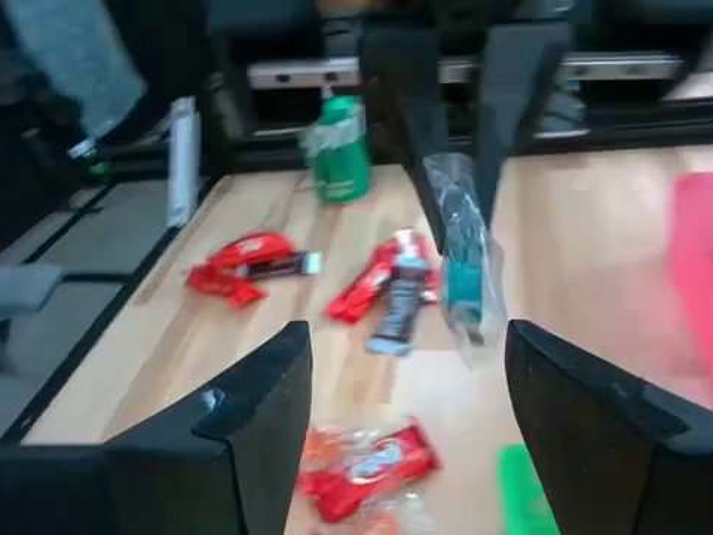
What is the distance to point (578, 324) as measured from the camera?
0.349 metres

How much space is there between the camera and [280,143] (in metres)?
0.649

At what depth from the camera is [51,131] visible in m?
0.664

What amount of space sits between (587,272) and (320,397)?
23.5cm

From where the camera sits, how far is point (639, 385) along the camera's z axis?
7.2 cm

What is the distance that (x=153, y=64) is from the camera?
3.304 meters

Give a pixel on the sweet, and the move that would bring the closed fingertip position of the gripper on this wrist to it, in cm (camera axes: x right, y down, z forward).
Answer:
(464, 260), offset (1.8, -2.0, 3.9)

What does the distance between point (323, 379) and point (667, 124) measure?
45.4 centimetres

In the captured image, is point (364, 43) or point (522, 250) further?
point (522, 250)

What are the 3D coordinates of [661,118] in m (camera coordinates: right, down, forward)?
(0.336, -0.164, 0.515)

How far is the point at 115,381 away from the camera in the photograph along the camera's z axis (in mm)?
398

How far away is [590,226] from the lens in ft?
1.404

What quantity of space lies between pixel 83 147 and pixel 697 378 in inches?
30.17

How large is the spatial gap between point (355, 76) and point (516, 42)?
63 millimetres

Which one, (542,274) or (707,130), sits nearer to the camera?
(542,274)

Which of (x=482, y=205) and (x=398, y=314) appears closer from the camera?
(x=482, y=205)

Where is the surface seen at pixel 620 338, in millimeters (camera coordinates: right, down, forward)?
(186, 50, 333)

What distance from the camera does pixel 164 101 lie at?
3.417 meters
